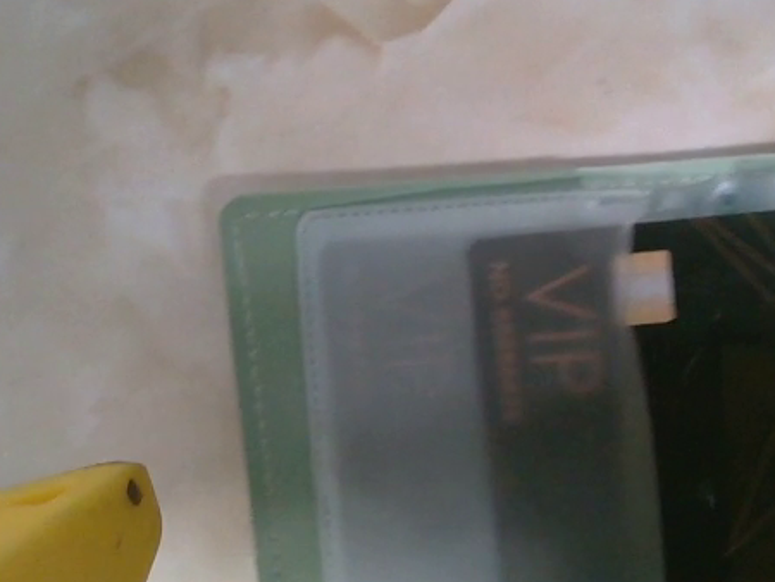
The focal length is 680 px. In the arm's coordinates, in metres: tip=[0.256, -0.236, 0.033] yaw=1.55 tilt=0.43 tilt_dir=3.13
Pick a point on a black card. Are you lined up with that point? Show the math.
Black card: pixel (736, 371)
Where the gripper would land: (492, 456)
Gap right in the picture ≈ 0.040 m
Gap up in the picture ≈ 0.016 m
Picture right, in the arm's axes = (cos(yaw), sin(yaw)) = (cos(1.55), sin(1.55)) = (0.021, 1.000)
Picture up, in the arm's axes = (-sin(yaw), cos(yaw)) = (-1.000, 0.021)
Move = gap right × picture right + gap up × picture up = 0.040 × (0.021, 1.000) + 0.016 × (-1.000, 0.021) = (-0.015, 0.040) m
Target = tip + move = (0.256, -0.236) + (-0.015, 0.040) = (0.241, -0.196) m
Length of the move = √((-0.015)² + 0.040²) = 0.043 m
Lined up (within 0.02 m)? 0.043 ≥ 0.02, so no
